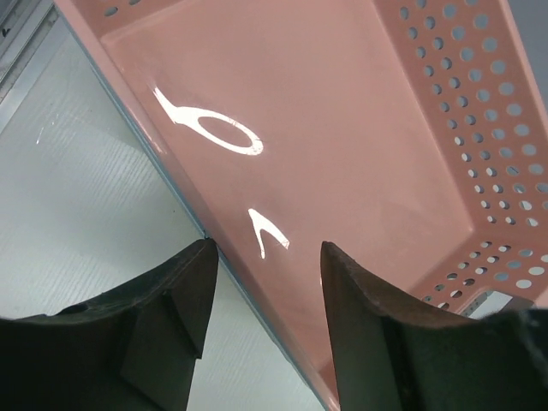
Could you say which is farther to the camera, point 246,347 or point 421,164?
point 246,347

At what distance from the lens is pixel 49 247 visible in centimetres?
31.8

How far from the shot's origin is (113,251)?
1.103ft

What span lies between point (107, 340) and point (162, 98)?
0.672 ft

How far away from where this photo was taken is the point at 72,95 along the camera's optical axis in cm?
31.9

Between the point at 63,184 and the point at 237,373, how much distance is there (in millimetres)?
273

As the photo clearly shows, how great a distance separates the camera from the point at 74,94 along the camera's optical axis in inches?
12.58

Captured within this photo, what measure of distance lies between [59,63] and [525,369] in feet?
1.29

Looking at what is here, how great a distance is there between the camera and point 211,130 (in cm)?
24.0

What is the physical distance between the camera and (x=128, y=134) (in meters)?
0.33

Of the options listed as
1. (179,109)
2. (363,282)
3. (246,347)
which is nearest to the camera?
(363,282)

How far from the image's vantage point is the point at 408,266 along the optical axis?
303 millimetres

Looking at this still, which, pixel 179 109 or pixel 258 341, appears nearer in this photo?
pixel 179 109

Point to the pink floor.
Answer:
(342, 154)

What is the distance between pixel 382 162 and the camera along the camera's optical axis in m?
0.30

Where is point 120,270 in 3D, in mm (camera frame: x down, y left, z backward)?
(63, 158, -339)

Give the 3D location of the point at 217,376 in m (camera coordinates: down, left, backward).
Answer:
(0.190, 0.067, -0.379)
